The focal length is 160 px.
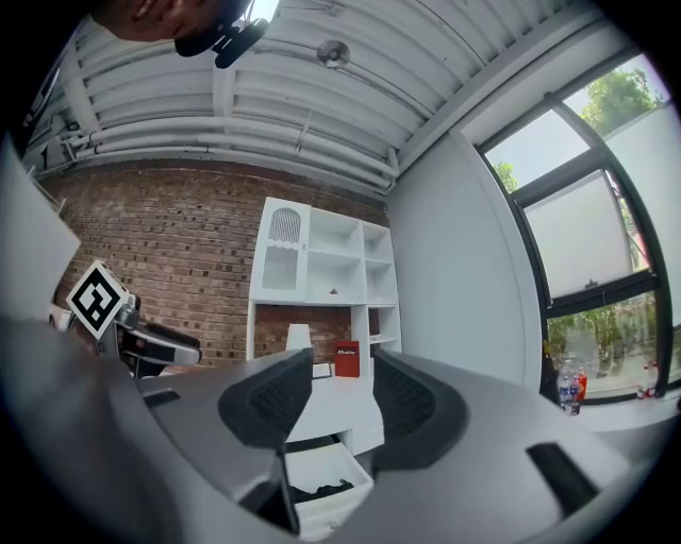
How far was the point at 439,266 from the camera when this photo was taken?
1.211 metres

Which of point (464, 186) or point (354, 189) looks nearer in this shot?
point (464, 186)

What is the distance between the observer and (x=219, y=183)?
114.3cm

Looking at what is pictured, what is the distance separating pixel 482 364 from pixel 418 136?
2.133m

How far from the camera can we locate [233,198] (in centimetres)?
116.9

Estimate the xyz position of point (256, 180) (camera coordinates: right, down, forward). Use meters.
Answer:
(-0.827, -0.869, 1.310)

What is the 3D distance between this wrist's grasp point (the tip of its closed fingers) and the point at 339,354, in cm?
111.7

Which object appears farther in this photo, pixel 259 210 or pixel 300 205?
pixel 259 210

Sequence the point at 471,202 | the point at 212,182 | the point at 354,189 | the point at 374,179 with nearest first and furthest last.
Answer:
the point at 471,202, the point at 212,182, the point at 374,179, the point at 354,189

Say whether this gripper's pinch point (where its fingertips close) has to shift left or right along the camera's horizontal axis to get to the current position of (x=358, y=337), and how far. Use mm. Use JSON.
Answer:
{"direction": "right", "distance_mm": 111}

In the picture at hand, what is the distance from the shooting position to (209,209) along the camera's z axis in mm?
1054

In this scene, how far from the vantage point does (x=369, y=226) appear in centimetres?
132.0

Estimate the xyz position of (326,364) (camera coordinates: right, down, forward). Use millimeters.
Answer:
(-126, 678, 1058)

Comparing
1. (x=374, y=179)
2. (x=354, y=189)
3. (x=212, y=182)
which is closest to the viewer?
(x=212, y=182)

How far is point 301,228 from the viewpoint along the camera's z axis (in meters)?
0.994

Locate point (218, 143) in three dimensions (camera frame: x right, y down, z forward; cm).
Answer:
(-117.0, -119.1, 104.0)

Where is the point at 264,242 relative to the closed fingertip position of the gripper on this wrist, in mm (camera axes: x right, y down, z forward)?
(-452, -216, 765)

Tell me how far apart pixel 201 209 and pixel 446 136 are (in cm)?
234.6

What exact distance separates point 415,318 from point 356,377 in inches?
28.75

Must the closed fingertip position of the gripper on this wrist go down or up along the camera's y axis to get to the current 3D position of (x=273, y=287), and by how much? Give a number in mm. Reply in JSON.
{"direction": "down", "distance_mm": 38}

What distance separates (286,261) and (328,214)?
0.496m

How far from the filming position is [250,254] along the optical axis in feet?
3.689

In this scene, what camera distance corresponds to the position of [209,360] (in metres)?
0.812

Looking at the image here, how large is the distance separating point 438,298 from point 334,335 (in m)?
0.894

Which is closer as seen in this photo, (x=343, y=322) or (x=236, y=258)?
(x=236, y=258)

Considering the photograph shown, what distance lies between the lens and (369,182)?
169.4cm

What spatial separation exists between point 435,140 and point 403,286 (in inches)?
62.64
